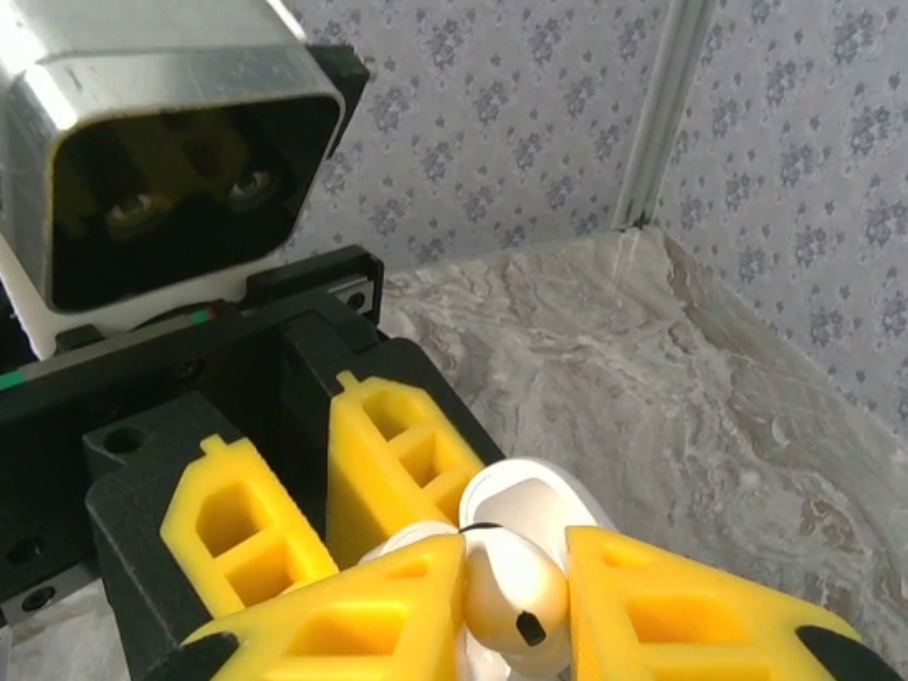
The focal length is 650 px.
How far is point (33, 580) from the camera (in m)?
0.13
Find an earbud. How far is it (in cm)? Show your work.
Pixel: (515, 584)
Edges: (514, 533), (519, 672)
Apparent size = √((519 - 514)² + (672 - 533)²) = 139 px
Real size ≈ 1.8 cm
Distance from the camera = focal length · real size / apparent size = 650 · 1.8 / 139 = 8.4 cm
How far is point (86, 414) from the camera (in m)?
0.12
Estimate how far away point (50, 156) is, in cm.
7.7
